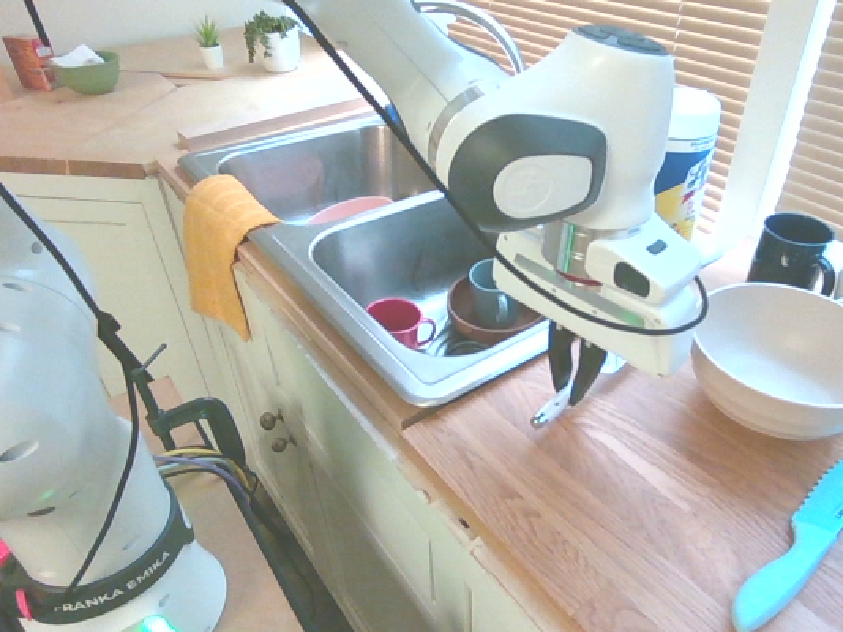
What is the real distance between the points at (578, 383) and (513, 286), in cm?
11.2
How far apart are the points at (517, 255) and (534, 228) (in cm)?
3.5
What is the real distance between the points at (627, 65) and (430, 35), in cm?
14.9
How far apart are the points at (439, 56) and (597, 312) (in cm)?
24.1
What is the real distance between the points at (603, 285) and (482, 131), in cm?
18.3
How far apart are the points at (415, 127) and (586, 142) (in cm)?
13.6
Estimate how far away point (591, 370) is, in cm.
59.0
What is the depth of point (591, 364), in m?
0.58
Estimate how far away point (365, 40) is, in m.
0.44
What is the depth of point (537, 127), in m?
0.39
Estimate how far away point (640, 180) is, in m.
0.45
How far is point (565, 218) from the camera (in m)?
0.48
